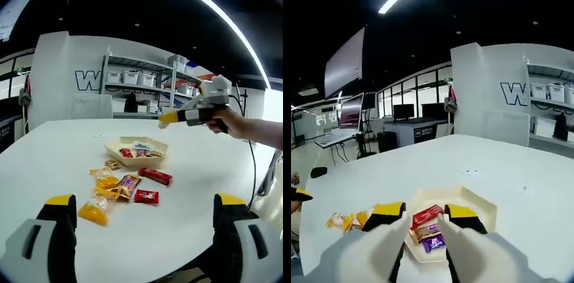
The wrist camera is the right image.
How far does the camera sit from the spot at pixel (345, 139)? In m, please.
About 0.570 meters
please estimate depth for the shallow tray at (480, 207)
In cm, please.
About 24.0 centimeters
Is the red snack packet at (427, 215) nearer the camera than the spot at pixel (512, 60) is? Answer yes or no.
Yes
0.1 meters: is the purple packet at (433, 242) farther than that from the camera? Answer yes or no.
Yes
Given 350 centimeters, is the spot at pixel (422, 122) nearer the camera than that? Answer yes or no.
Yes
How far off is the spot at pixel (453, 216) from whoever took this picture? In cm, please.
About 7.8 centimeters
